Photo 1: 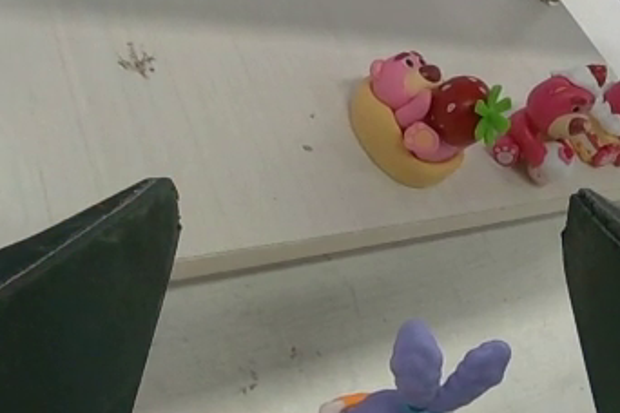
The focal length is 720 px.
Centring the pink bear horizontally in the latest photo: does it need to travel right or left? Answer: left
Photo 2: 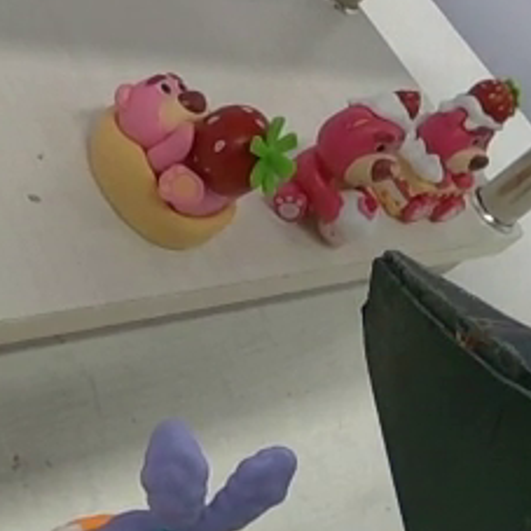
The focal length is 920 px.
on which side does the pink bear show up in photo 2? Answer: left
